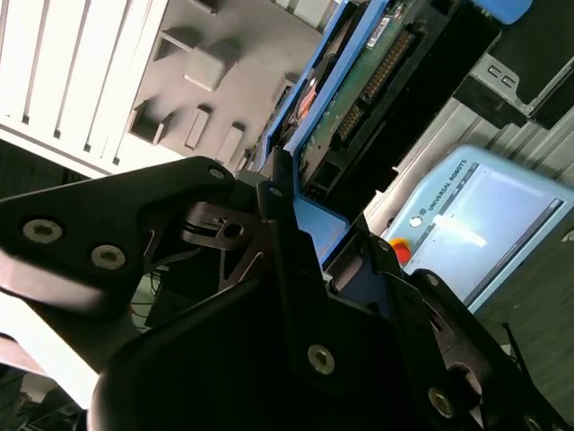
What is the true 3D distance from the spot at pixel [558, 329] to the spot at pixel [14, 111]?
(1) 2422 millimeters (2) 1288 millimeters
(1) 2422 millimeters
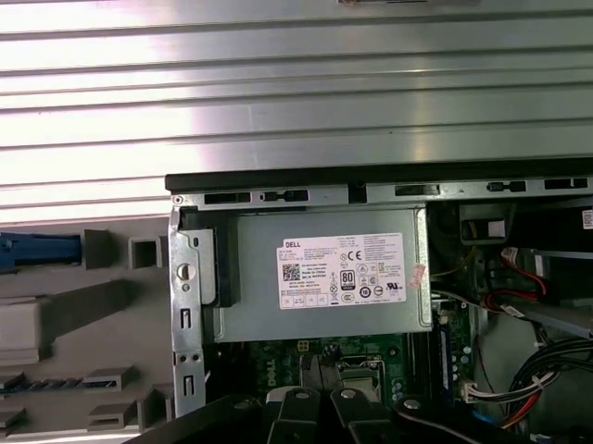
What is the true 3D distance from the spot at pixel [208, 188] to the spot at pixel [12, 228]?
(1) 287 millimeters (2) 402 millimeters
(1) 287 millimeters
